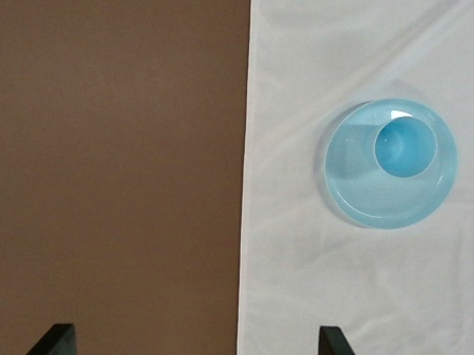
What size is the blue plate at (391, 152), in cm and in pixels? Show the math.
Actual span ~ 18.6 cm
Opposite edges: (325, 163), (457, 163)
Span in pixels = 457 - 325 = 132 px
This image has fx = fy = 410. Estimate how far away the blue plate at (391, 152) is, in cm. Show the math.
Depth = focal length * actual span / span in pixels = 410 * 18.6 / 132 = 57.8 cm
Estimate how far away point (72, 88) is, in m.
0.599
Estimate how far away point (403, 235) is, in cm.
60.9
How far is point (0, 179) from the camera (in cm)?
62.6
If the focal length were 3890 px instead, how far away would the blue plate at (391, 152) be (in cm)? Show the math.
Depth = focal length * actual span / span in pixels = 3890 * 18.6 / 132 = 548.1 cm
